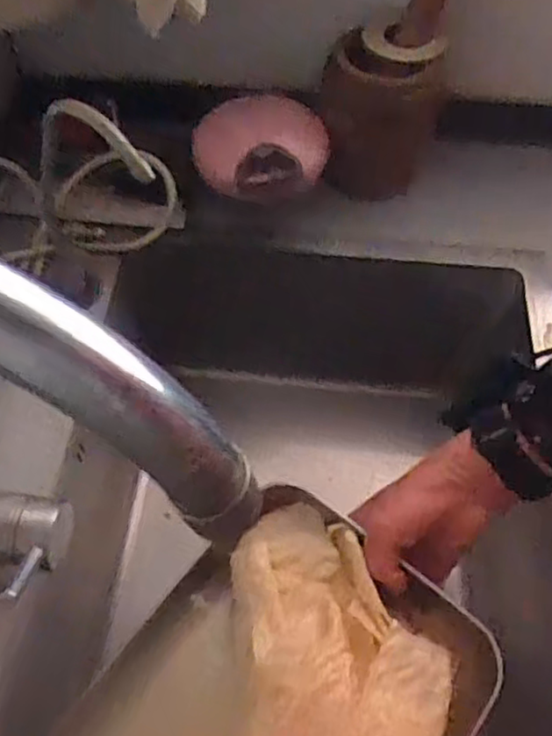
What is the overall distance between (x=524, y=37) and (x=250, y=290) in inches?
13.76

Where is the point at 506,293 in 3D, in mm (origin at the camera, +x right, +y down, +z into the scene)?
(210, -69, 633)

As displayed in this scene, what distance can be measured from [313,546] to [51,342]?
1.260 feet

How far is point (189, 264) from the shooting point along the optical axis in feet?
2.21

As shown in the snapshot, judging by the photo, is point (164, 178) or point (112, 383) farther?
point (164, 178)

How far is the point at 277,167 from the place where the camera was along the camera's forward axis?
0.57m

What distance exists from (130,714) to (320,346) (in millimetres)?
410

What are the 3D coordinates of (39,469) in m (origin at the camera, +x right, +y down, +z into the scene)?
(-0.184, 0.079, 0.518)

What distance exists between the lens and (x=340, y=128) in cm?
63.3

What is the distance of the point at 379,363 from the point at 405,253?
0.16 meters

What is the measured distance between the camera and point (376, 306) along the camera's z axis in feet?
2.24

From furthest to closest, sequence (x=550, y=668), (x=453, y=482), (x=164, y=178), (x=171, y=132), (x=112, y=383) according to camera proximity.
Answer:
(x=171, y=132) → (x=164, y=178) → (x=550, y=668) → (x=453, y=482) → (x=112, y=383)

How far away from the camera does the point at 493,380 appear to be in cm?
73.5

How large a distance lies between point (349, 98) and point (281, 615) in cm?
42.8

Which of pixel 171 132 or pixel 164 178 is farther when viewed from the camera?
pixel 171 132

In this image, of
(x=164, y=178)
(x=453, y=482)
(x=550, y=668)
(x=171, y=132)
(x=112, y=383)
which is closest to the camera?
(x=112, y=383)

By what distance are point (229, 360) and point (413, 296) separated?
233 mm

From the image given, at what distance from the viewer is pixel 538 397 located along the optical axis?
0.43m

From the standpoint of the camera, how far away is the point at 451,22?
61.2cm

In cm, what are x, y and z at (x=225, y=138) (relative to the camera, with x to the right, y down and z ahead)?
(-4.4, -20.2, 57.7)

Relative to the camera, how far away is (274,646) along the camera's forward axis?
0.44 metres

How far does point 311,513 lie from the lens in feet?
1.65

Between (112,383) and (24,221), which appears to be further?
(24,221)
